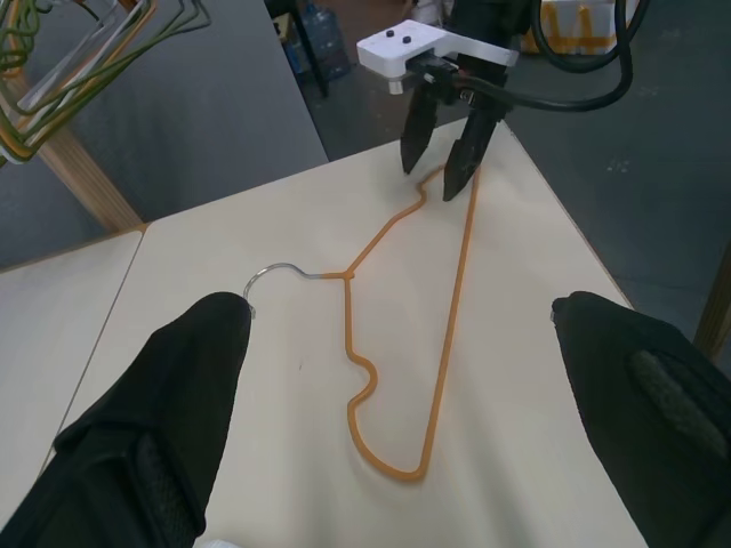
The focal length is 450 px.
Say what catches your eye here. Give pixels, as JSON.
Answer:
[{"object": "yellow-orange wire hanger", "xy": [455, 287]}]

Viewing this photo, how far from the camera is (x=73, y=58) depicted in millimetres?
434

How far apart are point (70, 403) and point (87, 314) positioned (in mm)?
99

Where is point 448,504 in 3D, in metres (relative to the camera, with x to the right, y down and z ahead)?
(0.039, 0.106, 0.206)

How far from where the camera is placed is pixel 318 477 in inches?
9.09

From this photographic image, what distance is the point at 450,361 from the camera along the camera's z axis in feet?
0.846

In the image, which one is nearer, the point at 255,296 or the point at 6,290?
the point at 255,296

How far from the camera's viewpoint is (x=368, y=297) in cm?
31.0

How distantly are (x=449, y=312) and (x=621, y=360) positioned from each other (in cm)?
20.9

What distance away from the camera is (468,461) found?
216mm

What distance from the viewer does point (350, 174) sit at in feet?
1.389

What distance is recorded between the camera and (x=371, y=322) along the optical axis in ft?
0.963

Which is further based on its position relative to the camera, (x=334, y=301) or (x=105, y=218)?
(x=105, y=218)

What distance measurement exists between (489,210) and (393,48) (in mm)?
133

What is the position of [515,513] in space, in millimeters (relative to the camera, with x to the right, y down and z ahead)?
(67, 105, 196)

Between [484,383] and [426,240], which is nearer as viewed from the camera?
[484,383]

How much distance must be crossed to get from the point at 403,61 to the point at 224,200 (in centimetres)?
26.1

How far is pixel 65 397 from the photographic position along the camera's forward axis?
1.087 ft
